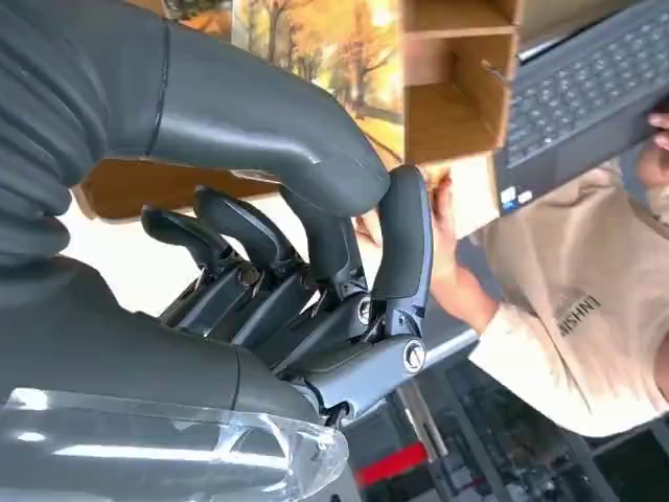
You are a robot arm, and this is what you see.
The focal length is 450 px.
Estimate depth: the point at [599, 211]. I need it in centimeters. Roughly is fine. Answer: 78 cm
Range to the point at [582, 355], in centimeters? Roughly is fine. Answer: 70 cm
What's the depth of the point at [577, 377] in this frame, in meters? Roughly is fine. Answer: 0.69 m
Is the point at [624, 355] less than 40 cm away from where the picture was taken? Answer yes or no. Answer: no
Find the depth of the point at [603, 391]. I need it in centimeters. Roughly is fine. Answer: 66 cm
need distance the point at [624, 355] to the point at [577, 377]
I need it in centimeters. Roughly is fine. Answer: 8 cm
